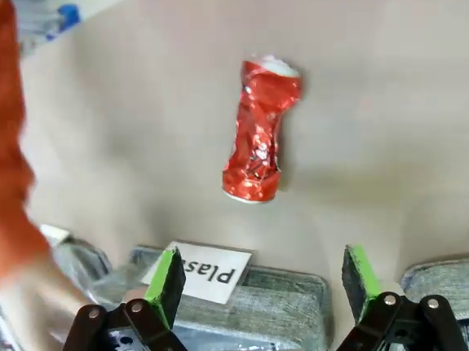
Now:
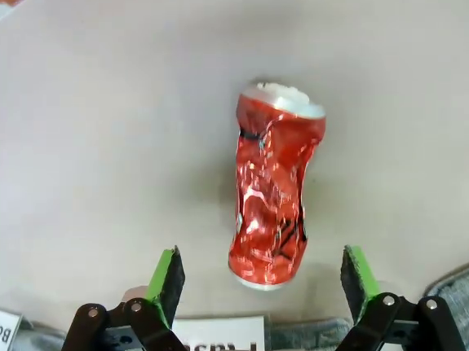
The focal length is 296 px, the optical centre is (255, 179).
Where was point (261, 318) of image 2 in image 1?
[246, 254]
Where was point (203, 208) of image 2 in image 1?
[221, 148]
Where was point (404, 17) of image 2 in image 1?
[379, 15]
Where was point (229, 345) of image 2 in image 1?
[216, 268]
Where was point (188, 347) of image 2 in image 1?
[185, 264]
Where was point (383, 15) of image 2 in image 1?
[361, 14]
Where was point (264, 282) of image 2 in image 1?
[243, 196]
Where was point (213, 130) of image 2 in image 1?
[235, 91]
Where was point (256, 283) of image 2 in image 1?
[237, 196]
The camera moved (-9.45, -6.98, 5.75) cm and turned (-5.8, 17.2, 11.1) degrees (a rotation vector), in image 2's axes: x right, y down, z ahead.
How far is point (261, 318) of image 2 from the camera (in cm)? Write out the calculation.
Same point in image 1: (246, 254)
Lens distortion: too large to triangulate
Depth by eye ≈ 25.9 cm
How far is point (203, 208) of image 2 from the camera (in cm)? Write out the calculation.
Same point in image 1: (221, 148)
Lens distortion: small
Without the rotation = (221, 148) rotated by (5.8, -17.2, -11.1) degrees = (115, 130)
Disparity in x = 115 − 203 = -88 px
Pixels from centre = 115 − 255 = -140 px
Depth = (focal length × move right − pixels from centre × move ahead) / disparity = (296 × (-9.45) − (-140) × 5.75) / (-88) = (-2797.2 − (-805)) / (-88) = -1992.2 / (-88) = 22.6 cm
